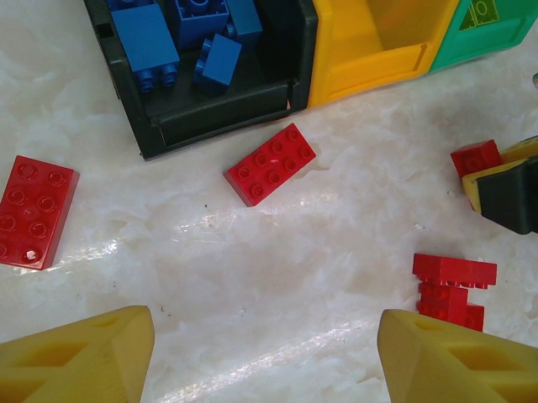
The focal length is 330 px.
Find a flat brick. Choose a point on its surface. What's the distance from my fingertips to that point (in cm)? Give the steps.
Where the fingertips would meet: pixel (266, 324), depth ≈ 9.4 cm
Flat brick: pixel (271, 164), depth ≈ 24.2 cm
Ahead = object depth - fingertip depth = 24.2 - 9.4 = 14.8 cm
Right of the fingertips ≈ 0.5 cm
Down from the fingertips ≈ -6.4 cm
Total distance = √(ahead² + right² + down²) = √(14.8² + 0.5² + (-6.4)²) = 16.1 cm
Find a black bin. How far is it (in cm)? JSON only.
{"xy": [218, 109], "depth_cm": 21.0}
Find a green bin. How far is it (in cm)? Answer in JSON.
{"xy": [495, 42], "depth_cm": 30.0}
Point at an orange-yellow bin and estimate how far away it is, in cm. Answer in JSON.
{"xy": [361, 63], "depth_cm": 23.9}
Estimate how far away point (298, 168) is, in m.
0.249
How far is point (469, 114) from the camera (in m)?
0.331
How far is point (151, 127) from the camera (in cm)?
19.3
